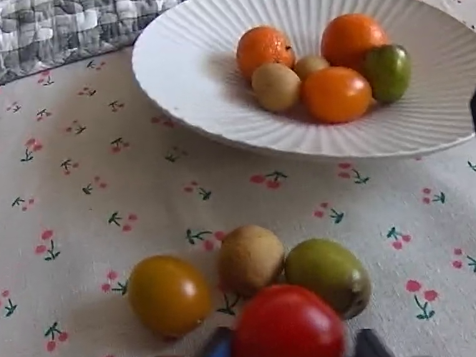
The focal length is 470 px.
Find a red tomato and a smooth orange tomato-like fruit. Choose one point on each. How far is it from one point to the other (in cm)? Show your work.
Red tomato: pixel (289, 337), depth: about 13.5 cm
Smooth orange tomato-like fruit: pixel (334, 95), depth: about 24.2 cm
Gap across the image: about 10.6 cm
Depth gap = 24.2 - 13.5 = 10.7 cm
Distance = sqrt(gap across the image^2 + depth gap^2) = sqrt(10.6^2 + 10.7^2) = 15.1 cm
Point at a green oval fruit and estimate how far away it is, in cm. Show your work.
Pixel: (324, 267)
Edges: (292, 249), (369, 299)
Size in pixels = sqrt((369 - 292)^2 + (299 - 249)^2) = 92 px
True size: about 3.5 cm
Distance from the camera = focal length * true size / size in pixels = 470 * 3.5 / 92 = 17.9 cm
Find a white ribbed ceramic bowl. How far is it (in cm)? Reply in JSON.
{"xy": [185, 53], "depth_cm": 26.2}
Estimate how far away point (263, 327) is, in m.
0.138
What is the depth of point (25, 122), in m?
0.257
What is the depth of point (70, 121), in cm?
25.7
